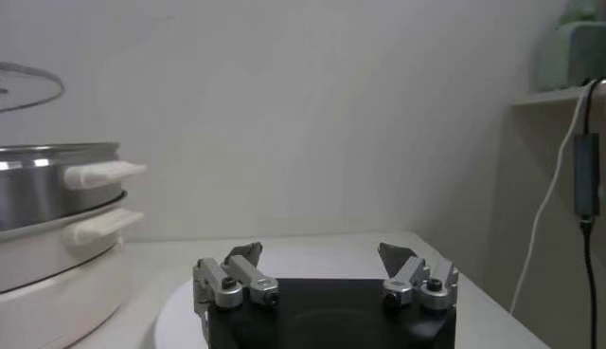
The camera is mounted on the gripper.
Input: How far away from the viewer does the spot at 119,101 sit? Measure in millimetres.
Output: Looks like 630mm.
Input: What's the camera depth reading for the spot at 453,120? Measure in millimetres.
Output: It's 675mm away.
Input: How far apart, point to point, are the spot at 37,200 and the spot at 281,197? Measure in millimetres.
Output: Around 428mm.
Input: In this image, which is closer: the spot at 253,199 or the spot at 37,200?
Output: Pretty sure it's the spot at 37,200.
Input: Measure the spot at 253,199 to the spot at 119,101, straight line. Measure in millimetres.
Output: Somewhere around 338mm.
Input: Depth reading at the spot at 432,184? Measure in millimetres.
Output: 694mm from the camera.
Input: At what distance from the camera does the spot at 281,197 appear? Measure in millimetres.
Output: I'd say 677mm.
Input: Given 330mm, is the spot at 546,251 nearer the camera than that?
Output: No.
